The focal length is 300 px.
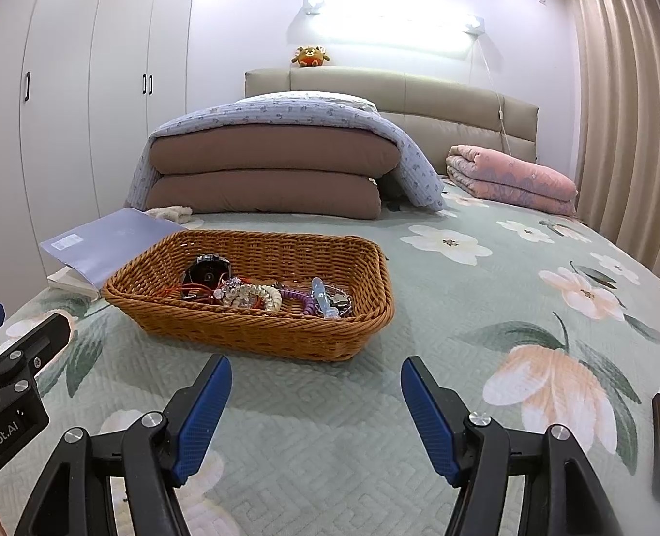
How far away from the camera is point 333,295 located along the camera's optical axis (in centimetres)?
32.0

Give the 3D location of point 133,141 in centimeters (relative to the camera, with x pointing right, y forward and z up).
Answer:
(-105.0, 124.9, 70.2)

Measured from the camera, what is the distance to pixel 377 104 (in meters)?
1.491

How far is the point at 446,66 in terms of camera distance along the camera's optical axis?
1484 millimetres

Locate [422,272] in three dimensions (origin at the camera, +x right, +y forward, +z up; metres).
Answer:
(0.141, 0.440, -0.005)

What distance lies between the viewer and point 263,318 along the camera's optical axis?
21.5 centimetres

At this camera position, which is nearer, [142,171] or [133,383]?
[133,383]

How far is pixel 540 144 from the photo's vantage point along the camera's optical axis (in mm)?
1594

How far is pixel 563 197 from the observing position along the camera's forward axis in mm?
1045

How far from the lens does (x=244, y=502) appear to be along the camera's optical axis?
136mm

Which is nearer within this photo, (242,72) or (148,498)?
(148,498)

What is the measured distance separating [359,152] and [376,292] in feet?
1.572

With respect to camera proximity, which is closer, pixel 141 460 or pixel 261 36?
pixel 141 460

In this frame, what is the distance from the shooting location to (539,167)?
1.090 metres

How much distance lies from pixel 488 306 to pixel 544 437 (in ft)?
1.077

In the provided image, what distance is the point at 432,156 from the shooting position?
155.4 cm

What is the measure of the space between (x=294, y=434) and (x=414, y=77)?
1837 mm

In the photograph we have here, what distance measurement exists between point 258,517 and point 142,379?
16.4 cm

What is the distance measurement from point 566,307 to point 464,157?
1.120 m

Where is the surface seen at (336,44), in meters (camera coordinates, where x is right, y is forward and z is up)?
(0.058, 1.491, 1.420)

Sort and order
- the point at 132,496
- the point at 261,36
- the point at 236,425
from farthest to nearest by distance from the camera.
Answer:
the point at 261,36
the point at 236,425
the point at 132,496

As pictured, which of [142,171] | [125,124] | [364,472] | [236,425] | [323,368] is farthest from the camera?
[125,124]

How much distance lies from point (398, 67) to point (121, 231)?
5.947ft
